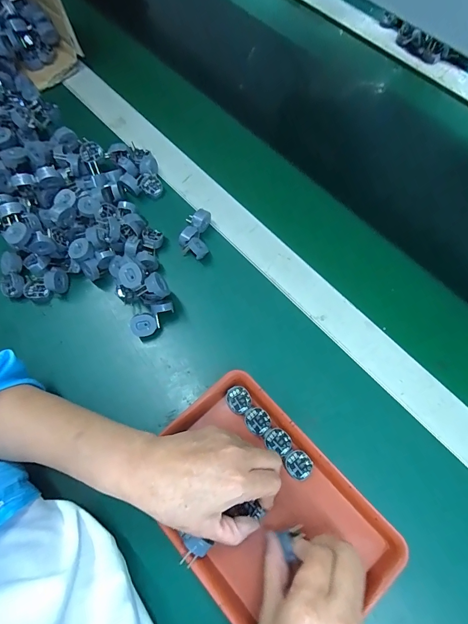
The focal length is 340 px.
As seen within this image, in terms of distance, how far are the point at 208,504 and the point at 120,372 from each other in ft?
0.614

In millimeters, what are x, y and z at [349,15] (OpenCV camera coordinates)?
(219, -557, 654)

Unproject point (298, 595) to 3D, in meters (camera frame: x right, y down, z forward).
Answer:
(0.046, 0.202, 0.229)

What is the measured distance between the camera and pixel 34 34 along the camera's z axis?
55.3cm

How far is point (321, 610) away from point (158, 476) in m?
0.148

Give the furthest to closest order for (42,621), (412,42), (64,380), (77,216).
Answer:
(412,42)
(77,216)
(64,380)
(42,621)

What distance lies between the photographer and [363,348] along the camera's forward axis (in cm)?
38.1

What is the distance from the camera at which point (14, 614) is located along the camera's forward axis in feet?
0.666

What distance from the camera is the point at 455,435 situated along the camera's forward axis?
33.9 centimetres

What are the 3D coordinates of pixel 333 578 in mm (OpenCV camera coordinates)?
(74, 198, 238)

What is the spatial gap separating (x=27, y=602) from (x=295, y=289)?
0.360m

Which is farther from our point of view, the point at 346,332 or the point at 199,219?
the point at 199,219

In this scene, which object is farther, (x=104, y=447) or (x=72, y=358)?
(x=72, y=358)

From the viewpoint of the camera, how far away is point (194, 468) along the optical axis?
0.266 m

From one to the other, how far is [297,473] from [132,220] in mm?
346

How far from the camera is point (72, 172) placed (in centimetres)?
45.6

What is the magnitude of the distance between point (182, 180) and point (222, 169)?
123 mm

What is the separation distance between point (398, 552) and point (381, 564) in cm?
2.1

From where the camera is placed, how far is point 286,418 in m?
0.341

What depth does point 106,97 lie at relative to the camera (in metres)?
0.557

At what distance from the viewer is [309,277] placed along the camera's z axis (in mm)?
418

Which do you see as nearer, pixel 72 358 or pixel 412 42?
pixel 72 358

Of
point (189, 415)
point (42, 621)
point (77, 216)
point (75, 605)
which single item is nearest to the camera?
point (42, 621)
